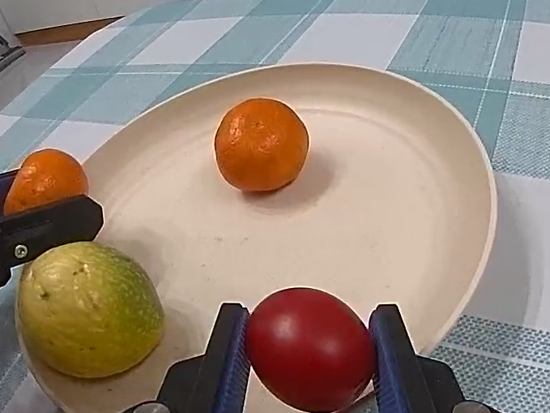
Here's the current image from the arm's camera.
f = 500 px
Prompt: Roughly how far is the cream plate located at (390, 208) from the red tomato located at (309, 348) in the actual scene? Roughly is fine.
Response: 4 inches.

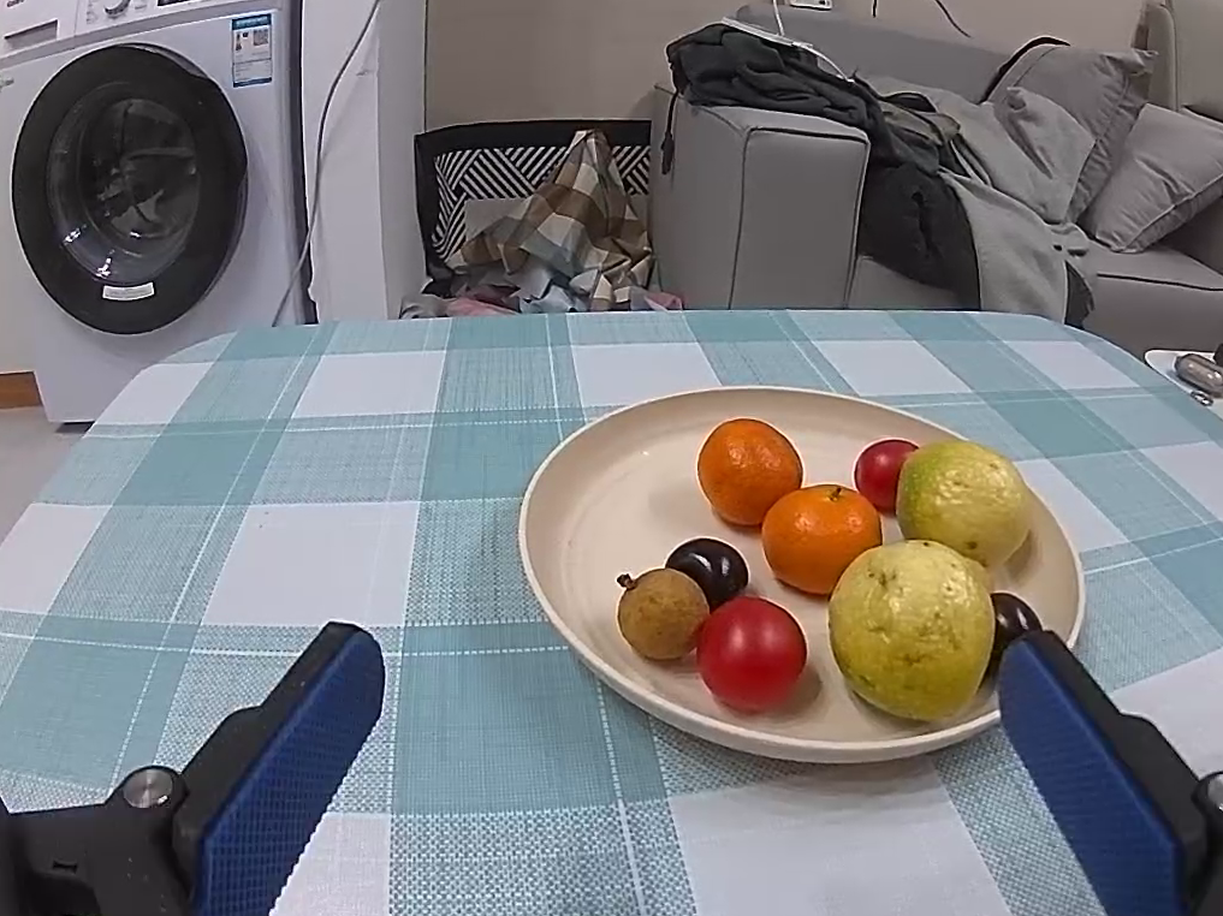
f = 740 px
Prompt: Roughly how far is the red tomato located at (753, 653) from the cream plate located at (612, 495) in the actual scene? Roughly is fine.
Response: 4 inches.

